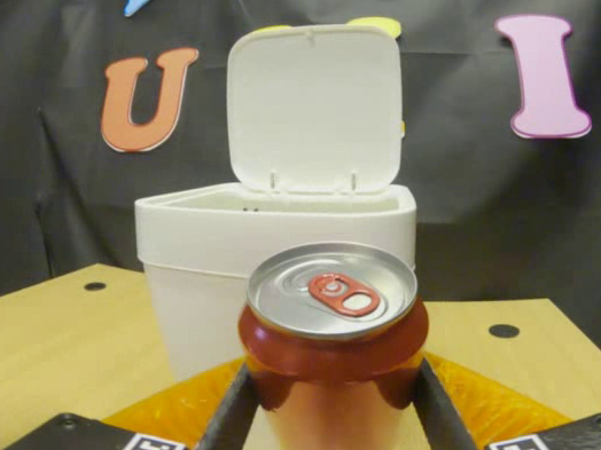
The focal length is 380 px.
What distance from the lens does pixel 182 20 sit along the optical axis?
780mm

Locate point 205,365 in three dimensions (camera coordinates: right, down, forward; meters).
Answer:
(-0.074, 0.123, 0.258)

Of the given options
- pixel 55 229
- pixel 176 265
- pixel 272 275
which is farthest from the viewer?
pixel 55 229

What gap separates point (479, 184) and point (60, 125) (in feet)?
3.663

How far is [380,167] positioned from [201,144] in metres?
0.537

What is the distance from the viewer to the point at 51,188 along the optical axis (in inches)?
37.41

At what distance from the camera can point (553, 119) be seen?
0.529 metres

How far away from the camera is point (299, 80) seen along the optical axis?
367mm

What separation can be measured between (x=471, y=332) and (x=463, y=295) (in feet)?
0.483

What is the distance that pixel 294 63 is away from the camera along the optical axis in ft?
1.187

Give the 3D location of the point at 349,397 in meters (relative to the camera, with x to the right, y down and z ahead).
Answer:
(0.013, 0.060, 0.100)

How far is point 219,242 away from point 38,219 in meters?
1.070

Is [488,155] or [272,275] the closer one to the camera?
[272,275]

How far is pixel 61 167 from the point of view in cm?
92.7

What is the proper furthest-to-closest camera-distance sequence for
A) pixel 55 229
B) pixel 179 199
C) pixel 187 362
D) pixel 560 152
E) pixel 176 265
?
pixel 55 229 → pixel 560 152 → pixel 179 199 → pixel 187 362 → pixel 176 265

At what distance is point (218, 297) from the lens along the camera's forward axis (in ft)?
0.776

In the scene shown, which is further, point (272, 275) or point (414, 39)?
point (414, 39)

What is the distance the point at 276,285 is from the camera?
0.115m

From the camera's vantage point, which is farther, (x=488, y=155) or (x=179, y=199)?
(x=488, y=155)

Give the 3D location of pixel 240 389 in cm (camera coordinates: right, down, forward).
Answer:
(-2.2, 6.5, 11.5)

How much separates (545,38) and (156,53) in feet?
2.995

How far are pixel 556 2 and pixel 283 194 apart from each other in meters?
0.718

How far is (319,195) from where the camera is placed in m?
0.399
